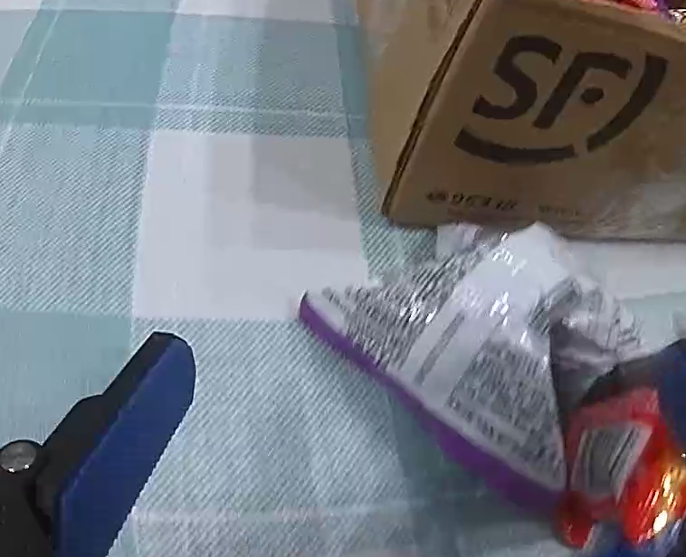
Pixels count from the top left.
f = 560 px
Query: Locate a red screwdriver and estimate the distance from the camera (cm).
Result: I can't see the red screwdriver here.
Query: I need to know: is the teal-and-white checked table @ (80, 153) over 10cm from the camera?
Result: Yep
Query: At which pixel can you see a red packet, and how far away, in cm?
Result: (624, 460), 11.9cm
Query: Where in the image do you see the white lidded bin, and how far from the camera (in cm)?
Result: There isn't a white lidded bin in this view.
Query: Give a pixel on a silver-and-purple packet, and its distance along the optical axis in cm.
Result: (470, 334), 14.0cm
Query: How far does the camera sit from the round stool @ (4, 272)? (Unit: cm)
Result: I can't see the round stool here.
